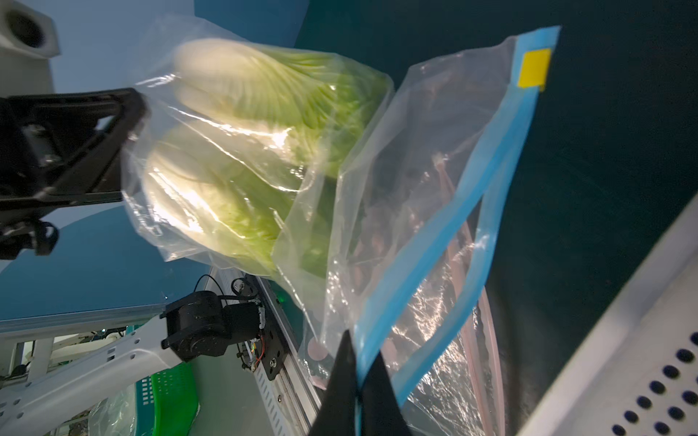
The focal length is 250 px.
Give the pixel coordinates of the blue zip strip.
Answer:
(453, 211)

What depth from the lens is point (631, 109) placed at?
0.577 feet

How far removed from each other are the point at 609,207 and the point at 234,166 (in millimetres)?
264

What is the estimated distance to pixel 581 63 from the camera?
197 millimetres

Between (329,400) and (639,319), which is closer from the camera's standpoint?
(329,400)

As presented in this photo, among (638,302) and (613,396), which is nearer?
(638,302)

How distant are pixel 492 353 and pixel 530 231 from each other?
0.343 ft

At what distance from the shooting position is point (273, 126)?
0.145 m

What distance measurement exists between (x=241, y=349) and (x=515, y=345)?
51.1 centimetres

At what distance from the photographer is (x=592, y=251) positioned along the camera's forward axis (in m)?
0.183

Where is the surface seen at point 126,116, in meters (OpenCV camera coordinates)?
(-0.140, -0.059, 0.150)

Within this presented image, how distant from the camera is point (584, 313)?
0.184m

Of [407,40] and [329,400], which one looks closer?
[329,400]

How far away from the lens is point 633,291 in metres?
0.115

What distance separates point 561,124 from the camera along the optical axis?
0.665 ft

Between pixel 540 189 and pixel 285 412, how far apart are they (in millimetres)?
454

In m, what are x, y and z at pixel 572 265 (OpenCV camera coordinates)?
(0.172, 0.034, 0.191)

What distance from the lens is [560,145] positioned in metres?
0.202
